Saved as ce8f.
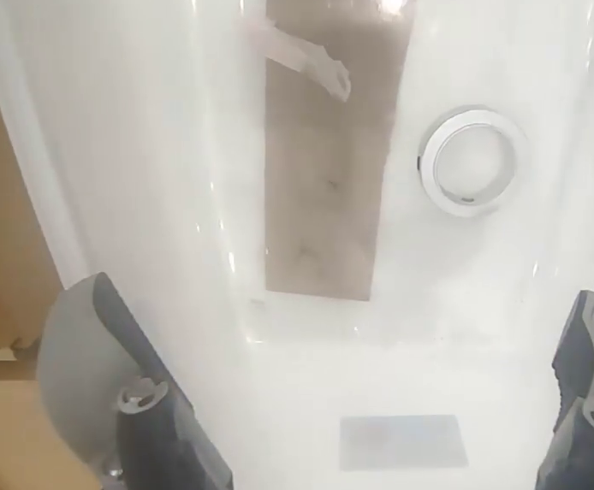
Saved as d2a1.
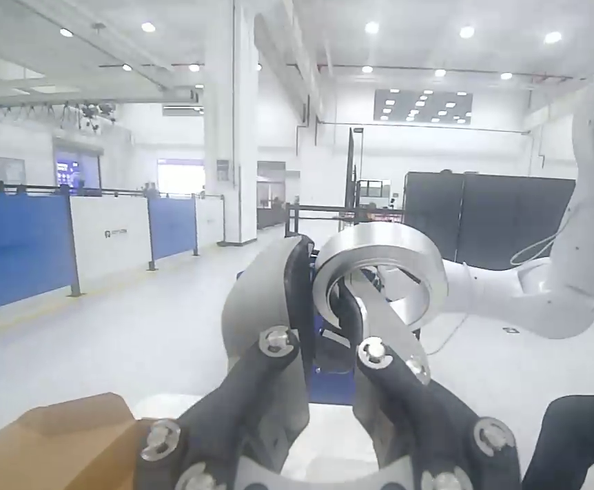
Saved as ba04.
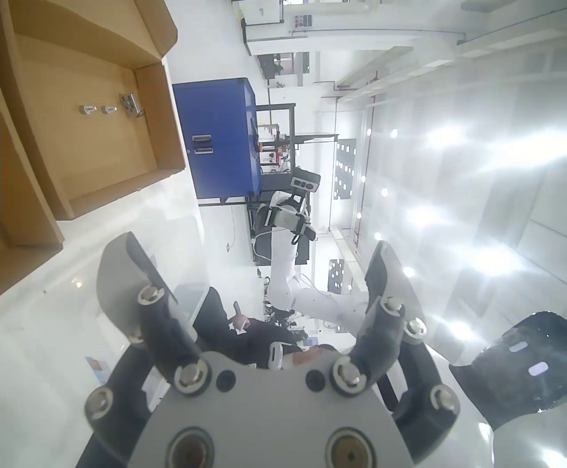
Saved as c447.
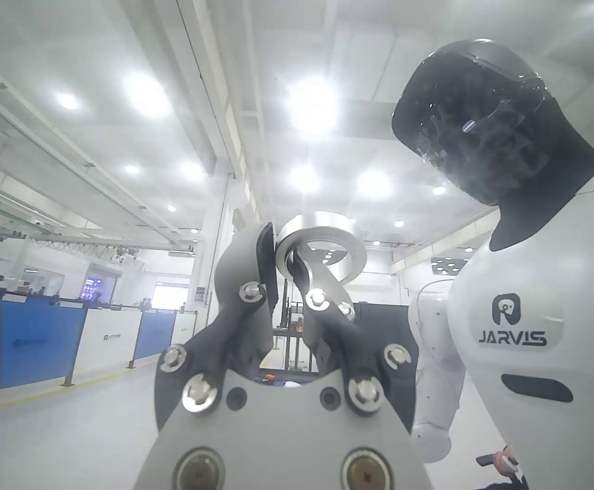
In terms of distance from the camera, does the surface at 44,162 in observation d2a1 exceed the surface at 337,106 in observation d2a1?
No.
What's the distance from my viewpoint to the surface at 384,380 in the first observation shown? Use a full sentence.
From where the picture was taken, the surface at 384,380 in the first observation shown is about 0.257 m away.
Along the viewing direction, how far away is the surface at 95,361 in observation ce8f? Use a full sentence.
The surface at 95,361 in observation ce8f sits 0.092 m from the camera.
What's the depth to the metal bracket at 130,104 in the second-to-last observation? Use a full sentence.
The estimated depth of the metal bracket at 130,104 in the second-to-last observation from the camera is 0.376 m.
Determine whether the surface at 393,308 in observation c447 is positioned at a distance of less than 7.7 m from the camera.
Yes.
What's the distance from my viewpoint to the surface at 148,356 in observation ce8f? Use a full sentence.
The camera sees the surface at 148,356 in observation ce8f at a depth of 0.098 m.
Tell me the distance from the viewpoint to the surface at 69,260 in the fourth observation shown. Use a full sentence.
From the look of it, the surface at 69,260 in the fourth observation shown is 5.609 m from the camera.
